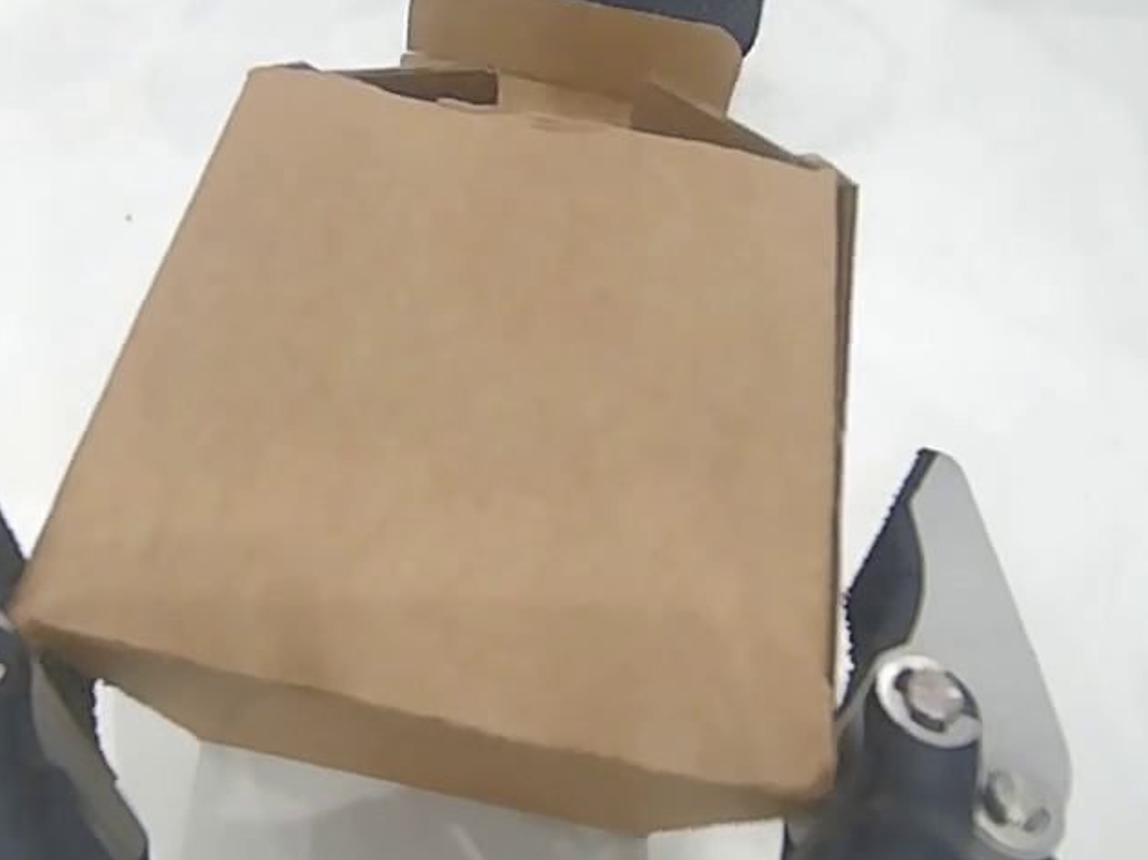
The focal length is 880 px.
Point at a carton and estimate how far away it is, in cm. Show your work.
Location: (483, 426)
Edge pixels: (139, 312), (840, 470)
Size in pixels = √((840 - 139)² + (470 - 312)²) = 719 px
Physical size ≈ 7.9 cm
Distance from the camera = focal length · physical size / size in pixels = 880 · 7.9 / 719 = 9.7 cm
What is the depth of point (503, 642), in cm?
8.2
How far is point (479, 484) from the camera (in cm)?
8.9
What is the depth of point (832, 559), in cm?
9.0
